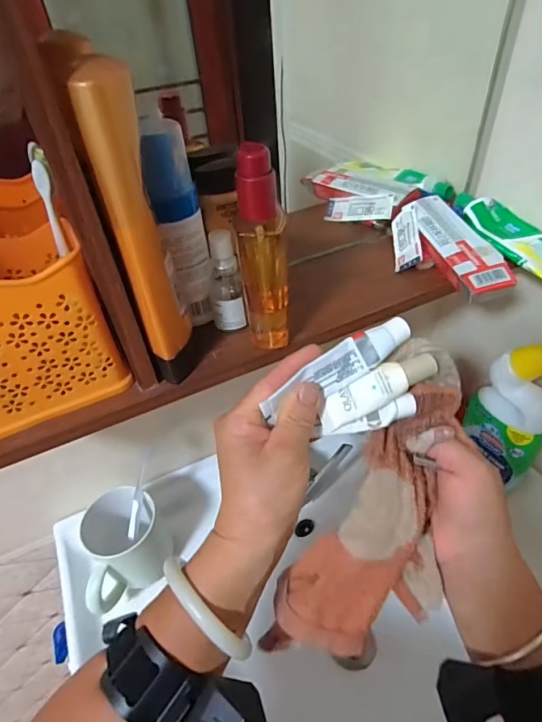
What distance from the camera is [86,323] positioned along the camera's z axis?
299mm

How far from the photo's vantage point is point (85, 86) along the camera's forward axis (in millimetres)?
219

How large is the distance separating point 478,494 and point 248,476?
0.151 meters

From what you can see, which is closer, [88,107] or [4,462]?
[88,107]

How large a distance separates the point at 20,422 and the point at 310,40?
0.679 m

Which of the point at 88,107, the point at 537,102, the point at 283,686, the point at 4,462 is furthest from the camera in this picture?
the point at 283,686

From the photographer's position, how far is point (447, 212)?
1.470 ft

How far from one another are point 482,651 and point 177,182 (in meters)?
0.384

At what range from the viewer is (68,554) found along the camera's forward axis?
21.06 inches

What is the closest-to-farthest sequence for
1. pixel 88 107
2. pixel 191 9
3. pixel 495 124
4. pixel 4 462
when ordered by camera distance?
pixel 88 107, pixel 4 462, pixel 495 124, pixel 191 9

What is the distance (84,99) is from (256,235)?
13.1 cm

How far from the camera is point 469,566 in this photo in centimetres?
28.2

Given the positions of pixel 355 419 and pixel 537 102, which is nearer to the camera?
pixel 355 419

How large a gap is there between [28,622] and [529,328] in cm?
84.4

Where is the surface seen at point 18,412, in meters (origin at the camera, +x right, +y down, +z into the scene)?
(-0.185, 0.038, 0.319)

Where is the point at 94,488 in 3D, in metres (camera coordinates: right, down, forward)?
(-0.246, 0.178, 0.606)

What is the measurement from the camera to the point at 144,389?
0.347m

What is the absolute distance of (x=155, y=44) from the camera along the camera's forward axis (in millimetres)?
1988

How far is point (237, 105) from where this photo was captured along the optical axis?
1735 mm

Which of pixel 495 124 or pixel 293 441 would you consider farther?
pixel 495 124

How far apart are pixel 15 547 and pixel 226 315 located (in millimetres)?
463

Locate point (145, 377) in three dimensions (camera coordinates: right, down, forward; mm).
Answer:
(-98, 13, 342)

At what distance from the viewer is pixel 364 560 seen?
26.9 cm
